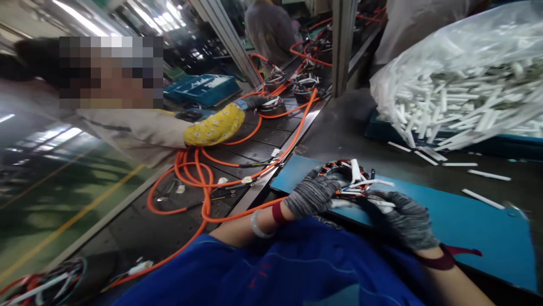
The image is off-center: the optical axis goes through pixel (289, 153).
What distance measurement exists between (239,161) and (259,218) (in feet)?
0.993

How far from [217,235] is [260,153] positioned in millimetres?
335

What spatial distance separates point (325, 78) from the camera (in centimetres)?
68.4

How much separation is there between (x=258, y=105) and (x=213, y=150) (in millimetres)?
325

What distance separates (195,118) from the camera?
74.4 cm

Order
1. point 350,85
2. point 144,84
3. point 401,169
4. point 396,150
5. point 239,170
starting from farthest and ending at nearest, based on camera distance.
point 350,85
point 144,84
point 239,170
point 396,150
point 401,169

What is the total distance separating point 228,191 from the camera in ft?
1.484

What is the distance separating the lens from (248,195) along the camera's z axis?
0.420 meters

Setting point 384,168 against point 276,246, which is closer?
point 276,246

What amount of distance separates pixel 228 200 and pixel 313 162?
0.322 metres

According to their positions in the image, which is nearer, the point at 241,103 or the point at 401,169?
the point at 401,169

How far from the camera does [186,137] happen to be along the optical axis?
477mm

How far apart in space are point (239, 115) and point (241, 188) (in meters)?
0.357

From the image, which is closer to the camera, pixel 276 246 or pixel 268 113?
pixel 276 246

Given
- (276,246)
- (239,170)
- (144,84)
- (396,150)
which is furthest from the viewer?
(144,84)

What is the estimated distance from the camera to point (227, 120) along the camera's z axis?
498 mm

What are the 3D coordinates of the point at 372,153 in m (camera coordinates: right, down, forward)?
(0.255, 0.002, 0.410)

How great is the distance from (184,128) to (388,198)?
0.645 meters

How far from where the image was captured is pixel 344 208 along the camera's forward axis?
0.326m

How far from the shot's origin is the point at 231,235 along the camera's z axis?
0.264 metres

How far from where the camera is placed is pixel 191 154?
64.0cm

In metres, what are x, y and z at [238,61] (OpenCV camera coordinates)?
(-0.276, -0.649, 0.710)

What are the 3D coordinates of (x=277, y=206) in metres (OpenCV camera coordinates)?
(-0.028, 0.147, 0.280)
